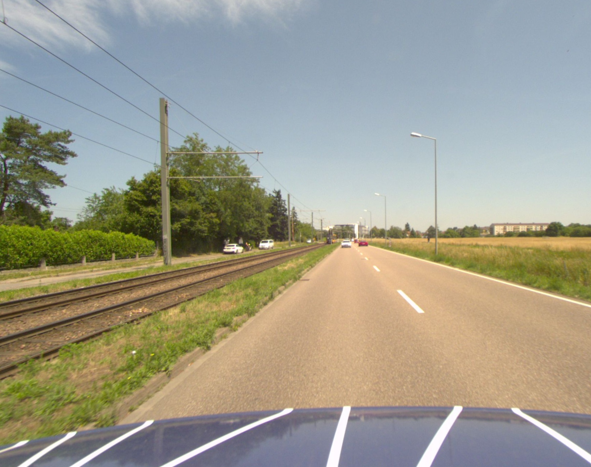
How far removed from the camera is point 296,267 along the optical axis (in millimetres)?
17366

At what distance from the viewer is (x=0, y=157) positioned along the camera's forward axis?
139 ft

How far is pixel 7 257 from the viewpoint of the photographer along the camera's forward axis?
70.6 feet

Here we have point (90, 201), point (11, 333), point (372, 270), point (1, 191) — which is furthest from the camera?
point (90, 201)

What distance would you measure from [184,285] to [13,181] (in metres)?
37.8

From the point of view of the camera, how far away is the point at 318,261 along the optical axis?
22.6m

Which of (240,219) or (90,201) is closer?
(240,219)

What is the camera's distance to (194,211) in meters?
37.7

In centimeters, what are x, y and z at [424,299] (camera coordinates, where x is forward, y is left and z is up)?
(832, -349, -177)

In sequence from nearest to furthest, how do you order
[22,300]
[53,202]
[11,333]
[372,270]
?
1. [11,333]
2. [22,300]
3. [372,270]
4. [53,202]

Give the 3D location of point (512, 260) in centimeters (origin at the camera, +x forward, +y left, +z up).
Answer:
(1426, -1043, -130)

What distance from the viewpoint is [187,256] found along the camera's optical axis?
39594 millimetres

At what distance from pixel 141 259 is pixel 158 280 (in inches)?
691

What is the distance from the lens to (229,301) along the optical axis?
8844mm

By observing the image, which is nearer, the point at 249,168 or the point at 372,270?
the point at 372,270

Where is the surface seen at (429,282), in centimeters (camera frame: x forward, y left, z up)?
(1130, -496, -179)

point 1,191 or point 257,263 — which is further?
point 1,191

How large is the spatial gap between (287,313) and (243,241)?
55.1 m

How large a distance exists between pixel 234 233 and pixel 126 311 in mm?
39356

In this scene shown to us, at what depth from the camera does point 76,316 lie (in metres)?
9.95

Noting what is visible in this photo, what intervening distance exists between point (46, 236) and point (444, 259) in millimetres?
25192

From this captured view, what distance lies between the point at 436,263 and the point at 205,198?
3238 cm

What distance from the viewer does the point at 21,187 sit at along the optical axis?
42007 mm
